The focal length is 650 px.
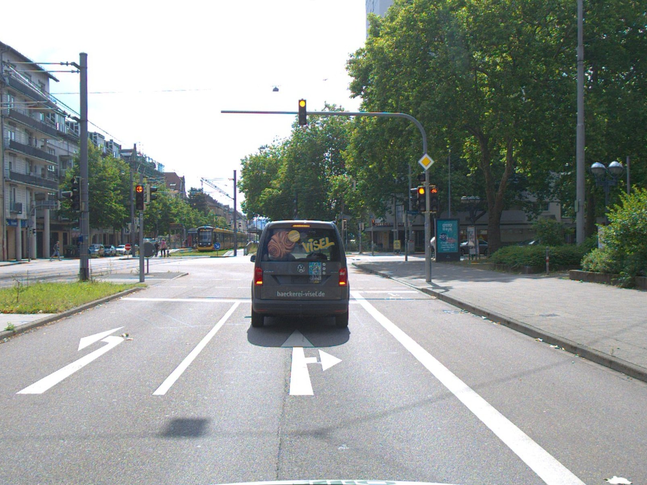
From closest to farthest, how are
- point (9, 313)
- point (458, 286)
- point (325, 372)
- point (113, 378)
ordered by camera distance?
point (113, 378)
point (325, 372)
point (9, 313)
point (458, 286)

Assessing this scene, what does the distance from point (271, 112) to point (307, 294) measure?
1239 cm

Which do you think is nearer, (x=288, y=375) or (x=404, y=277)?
(x=288, y=375)

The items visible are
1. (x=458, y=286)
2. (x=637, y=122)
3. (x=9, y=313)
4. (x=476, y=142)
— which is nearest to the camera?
(x=9, y=313)

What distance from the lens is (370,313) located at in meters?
14.0

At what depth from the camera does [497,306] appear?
13803 mm

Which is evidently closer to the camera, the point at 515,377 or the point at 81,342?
the point at 515,377

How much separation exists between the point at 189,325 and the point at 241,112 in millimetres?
11927

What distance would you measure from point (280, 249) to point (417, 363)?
360 cm

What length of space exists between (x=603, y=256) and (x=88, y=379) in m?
15.9

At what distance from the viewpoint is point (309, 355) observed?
8.70 m

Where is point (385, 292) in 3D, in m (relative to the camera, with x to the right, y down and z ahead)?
(1.81, 1.39, 19.11)

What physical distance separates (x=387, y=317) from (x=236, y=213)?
2016 inches

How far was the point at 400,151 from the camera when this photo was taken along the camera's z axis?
4118 cm

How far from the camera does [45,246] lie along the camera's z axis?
70192 mm

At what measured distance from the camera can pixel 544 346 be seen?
9.74 meters

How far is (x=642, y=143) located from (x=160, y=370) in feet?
123

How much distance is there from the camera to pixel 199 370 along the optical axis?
25.1 ft

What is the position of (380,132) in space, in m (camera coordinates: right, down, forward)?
(3.67, -6.79, 42.32)

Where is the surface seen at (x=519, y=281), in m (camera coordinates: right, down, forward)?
(6.13, 1.15, 20.57)

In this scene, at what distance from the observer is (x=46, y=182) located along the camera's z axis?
2673 inches

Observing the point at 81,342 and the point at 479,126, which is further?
the point at 479,126

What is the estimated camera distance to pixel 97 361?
26.9 feet
